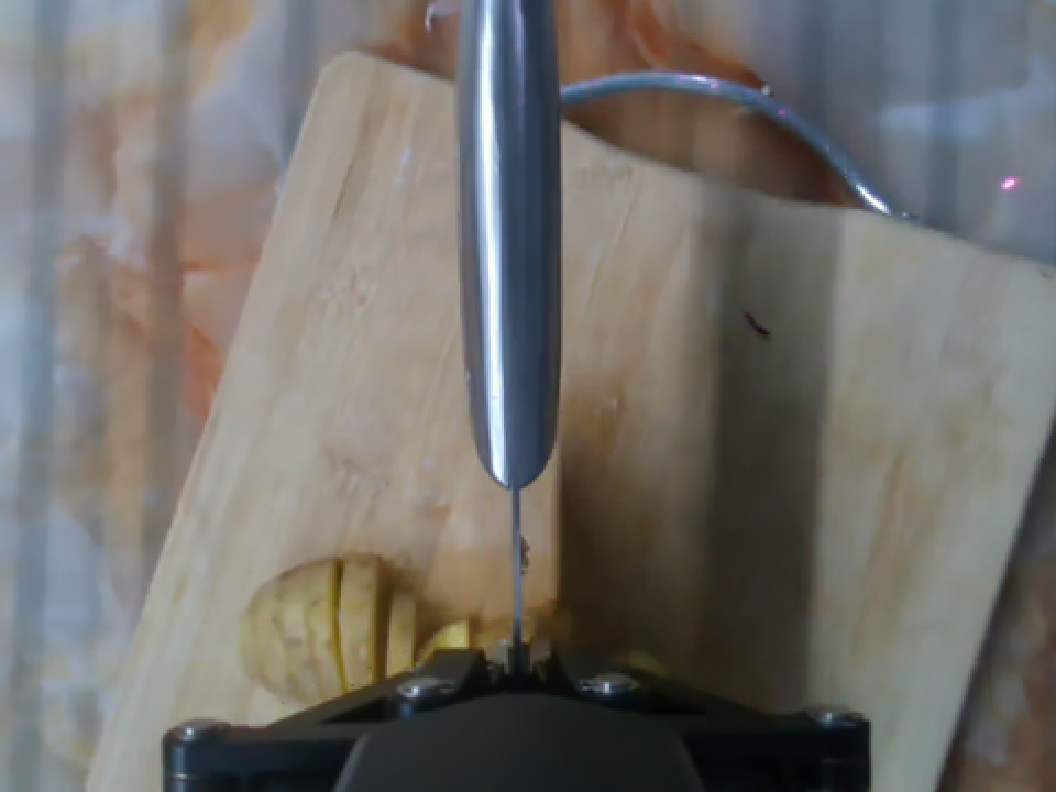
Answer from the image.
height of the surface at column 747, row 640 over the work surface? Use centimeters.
Its height is 1.8 centimetres.
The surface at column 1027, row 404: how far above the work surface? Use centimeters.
Its height is 2.0 centimetres.
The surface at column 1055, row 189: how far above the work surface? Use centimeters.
Its height is 0.0 centimetres.
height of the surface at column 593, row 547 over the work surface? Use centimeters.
It's 1.8 centimetres up.
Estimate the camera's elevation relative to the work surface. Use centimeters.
The camera is at 30.9 centimetres.
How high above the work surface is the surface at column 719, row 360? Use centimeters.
Its height is 1.8 centimetres.
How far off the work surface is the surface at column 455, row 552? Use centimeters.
Its height is 1.8 centimetres.
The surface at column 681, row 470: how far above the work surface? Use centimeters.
It's 1.8 centimetres up.
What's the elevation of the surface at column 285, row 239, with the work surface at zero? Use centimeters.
It's 1.7 centimetres up.
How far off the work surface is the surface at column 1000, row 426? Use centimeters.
It's 2.0 centimetres up.
